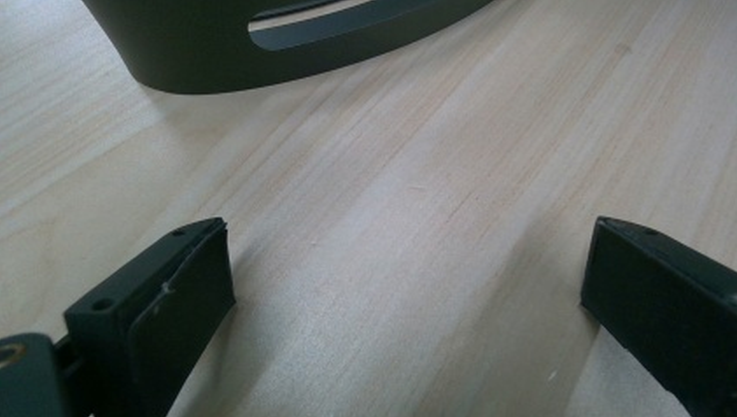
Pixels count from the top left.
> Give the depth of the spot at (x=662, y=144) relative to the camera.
12.1cm
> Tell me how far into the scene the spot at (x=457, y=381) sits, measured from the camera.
9.1cm
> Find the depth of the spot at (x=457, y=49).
14.0cm
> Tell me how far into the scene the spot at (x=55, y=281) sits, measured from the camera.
9.9cm
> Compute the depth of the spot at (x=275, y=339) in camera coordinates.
9.4cm
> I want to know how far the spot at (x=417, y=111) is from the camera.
12.7cm
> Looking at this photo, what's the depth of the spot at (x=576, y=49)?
14.1cm
